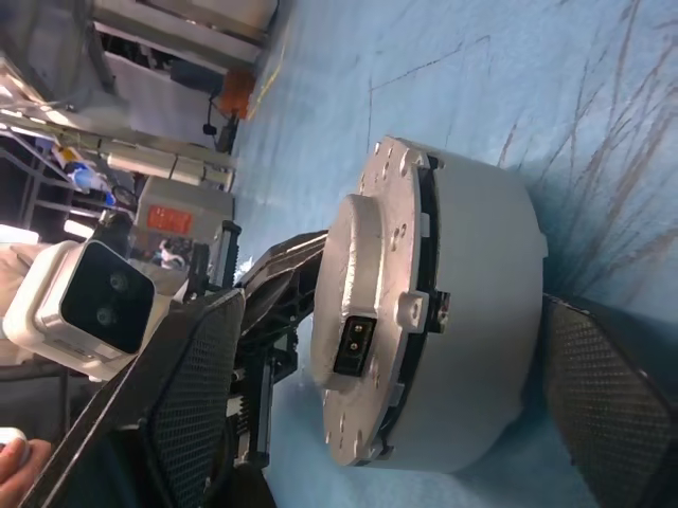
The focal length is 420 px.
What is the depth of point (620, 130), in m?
0.096
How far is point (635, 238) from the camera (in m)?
0.088
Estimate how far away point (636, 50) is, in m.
0.097
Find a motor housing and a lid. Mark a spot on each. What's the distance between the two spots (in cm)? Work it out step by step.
Motor housing: pixel (477, 318), depth ≈ 8.5 cm
Lid: pixel (366, 318), depth ≈ 9.4 cm
Gap in the image plane ≈ 2.2 cm
Depth gap = 9.4 − 8.5 = 0.9 cm
Total distance = √(gap in the image plane² + depth gap²) = √(2.2² + 0.9²) = 2.4 cm
